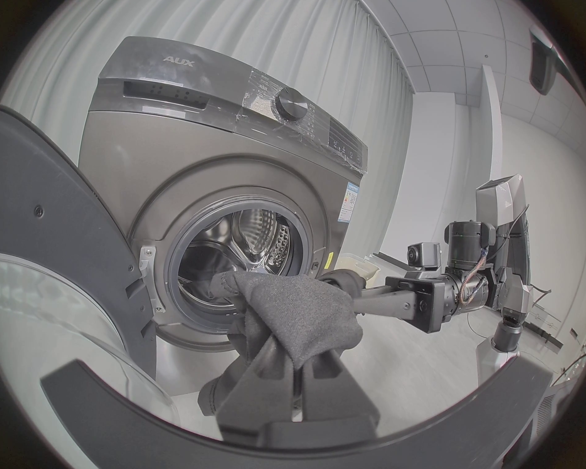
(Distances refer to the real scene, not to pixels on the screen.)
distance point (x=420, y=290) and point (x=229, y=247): About 57.8 cm apart.
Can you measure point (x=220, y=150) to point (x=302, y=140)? 15.0 cm
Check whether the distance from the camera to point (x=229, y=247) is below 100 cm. Yes
